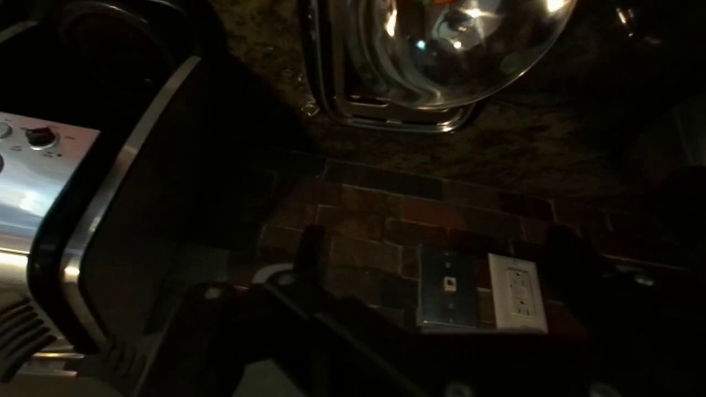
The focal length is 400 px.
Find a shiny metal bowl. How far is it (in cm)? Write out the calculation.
Pixel: (439, 51)
Endpoints: (350, 54), (543, 54)
Apparent span = 543 − 350 = 193 px
Physical span ≈ 11.4 cm
Depth = focal length × physical span ÷ apparent span = 400 × 11.4 ÷ 193 = 23.6 cm
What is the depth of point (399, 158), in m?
0.649
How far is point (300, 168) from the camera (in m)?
0.636
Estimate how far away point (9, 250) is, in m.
0.266
